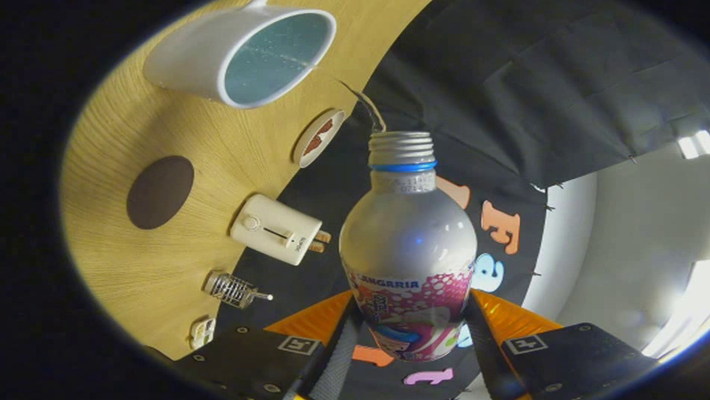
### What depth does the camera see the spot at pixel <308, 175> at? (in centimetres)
Close to 84.9 centimetres.

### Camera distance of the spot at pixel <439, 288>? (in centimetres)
That's 9.3 centimetres.

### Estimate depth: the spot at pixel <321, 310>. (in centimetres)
It's 11.9 centimetres away.

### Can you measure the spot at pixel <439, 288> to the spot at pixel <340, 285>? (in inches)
~31.2 inches

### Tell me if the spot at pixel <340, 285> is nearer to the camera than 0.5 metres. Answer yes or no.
No

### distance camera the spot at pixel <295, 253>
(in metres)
It's 0.508 metres away.

